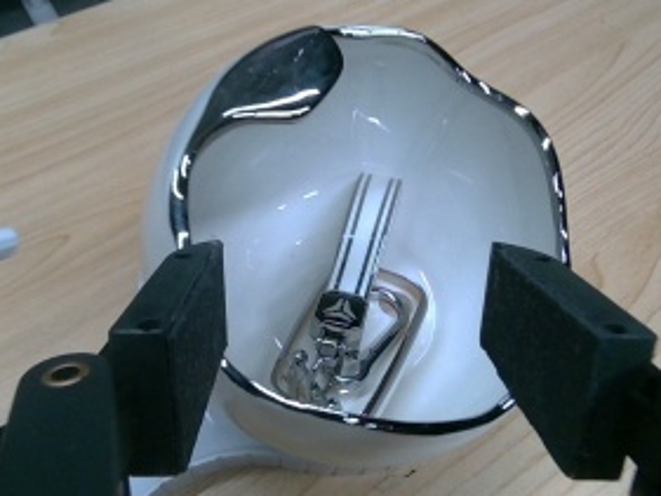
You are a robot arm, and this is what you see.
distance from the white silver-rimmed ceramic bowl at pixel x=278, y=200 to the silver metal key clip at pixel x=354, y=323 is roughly 5.6 cm
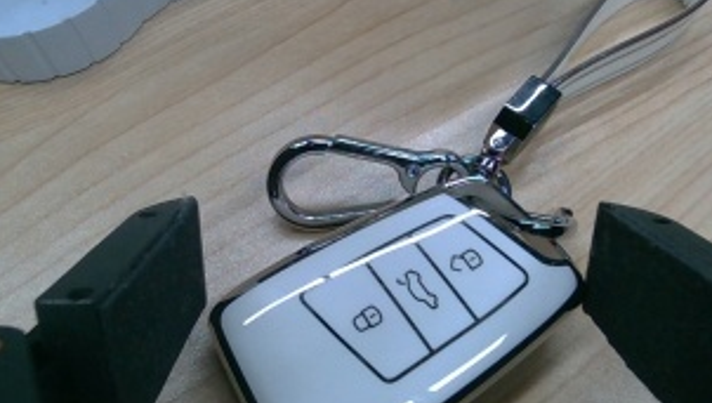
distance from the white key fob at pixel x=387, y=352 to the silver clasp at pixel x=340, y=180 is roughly 4.8 cm
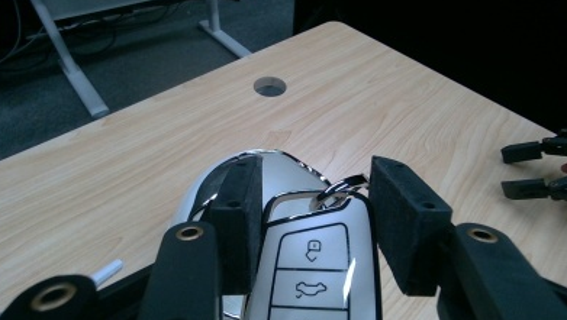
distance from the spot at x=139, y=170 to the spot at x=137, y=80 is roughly 130.4 cm
